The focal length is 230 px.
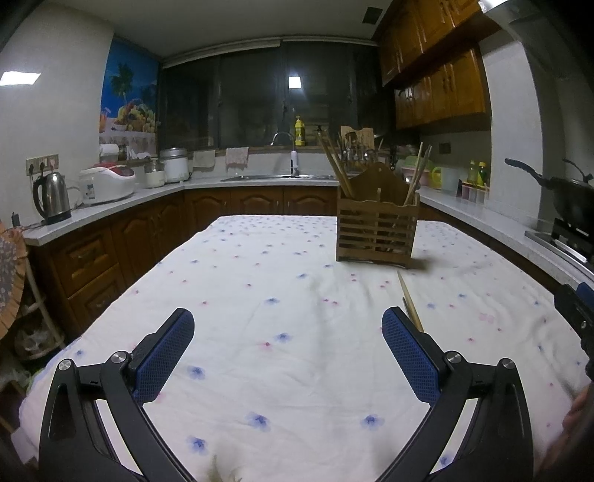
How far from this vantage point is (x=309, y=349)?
0.215 metres

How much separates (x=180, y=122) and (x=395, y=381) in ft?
8.442

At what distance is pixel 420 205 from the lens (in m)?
0.966

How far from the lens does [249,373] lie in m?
0.183

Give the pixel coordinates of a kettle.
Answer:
[52,198]

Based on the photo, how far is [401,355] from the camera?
0.082 metres

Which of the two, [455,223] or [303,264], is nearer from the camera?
[303,264]

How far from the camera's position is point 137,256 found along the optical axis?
3.361 ft

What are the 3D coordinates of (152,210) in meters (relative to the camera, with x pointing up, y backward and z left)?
(0.192, -1.152, 0.766)

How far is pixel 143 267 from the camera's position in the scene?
1.074 m

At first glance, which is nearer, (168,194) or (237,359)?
(237,359)

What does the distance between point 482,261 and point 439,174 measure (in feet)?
3.053

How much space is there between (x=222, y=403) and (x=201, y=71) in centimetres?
265.4

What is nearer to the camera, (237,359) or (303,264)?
(237,359)

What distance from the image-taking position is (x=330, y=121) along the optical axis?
1856 millimetres

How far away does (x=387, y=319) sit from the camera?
0.335 feet

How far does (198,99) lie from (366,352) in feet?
8.257

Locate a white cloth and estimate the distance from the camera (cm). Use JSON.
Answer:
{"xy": [297, 282], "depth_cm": 34.4}

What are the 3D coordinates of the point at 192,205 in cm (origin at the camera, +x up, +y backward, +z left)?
(26.9, -150.5, 65.4)
